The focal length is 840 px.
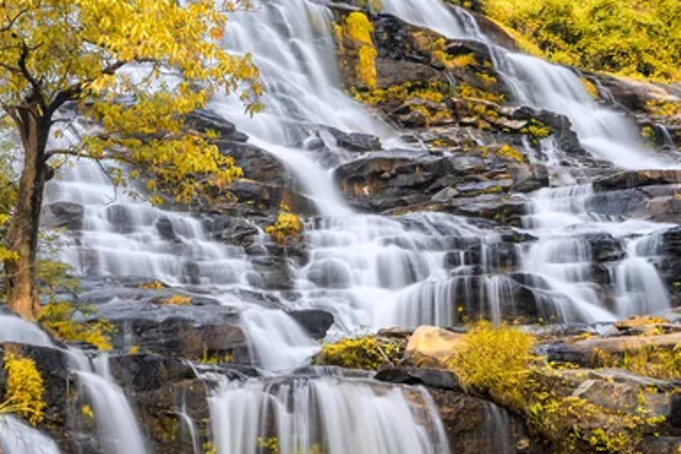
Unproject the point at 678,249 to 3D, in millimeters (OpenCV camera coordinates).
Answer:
(6246, 417, 16239)

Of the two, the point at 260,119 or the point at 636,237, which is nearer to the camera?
the point at 636,237

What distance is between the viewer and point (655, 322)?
13.3 metres

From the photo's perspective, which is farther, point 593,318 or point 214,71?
point 593,318

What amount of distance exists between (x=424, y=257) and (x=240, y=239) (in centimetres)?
375

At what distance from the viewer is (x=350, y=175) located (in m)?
21.7

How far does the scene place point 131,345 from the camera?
11539 mm

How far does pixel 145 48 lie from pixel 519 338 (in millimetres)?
5727

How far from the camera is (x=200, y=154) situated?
37.0ft

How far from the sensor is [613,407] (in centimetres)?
1027

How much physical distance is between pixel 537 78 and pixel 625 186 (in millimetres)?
11189

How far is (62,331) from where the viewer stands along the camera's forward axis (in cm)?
1105

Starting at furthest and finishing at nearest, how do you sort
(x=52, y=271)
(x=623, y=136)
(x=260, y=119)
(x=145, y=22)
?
(x=623, y=136) > (x=260, y=119) > (x=52, y=271) > (x=145, y=22)

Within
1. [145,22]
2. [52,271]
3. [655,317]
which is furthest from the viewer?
[655,317]

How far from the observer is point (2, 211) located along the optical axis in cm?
1241

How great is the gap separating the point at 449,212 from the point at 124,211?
25.1 ft

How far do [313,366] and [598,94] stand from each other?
22.7m

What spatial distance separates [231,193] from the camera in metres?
19.0

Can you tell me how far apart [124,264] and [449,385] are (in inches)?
285

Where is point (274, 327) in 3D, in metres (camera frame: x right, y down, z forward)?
(-1.05, 1.59, 13.27)

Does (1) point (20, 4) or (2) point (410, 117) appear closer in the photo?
(1) point (20, 4)

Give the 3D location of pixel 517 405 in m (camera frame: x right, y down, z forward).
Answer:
(2.11, 2.13, 10.35)

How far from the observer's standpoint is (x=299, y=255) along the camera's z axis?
17.2 m
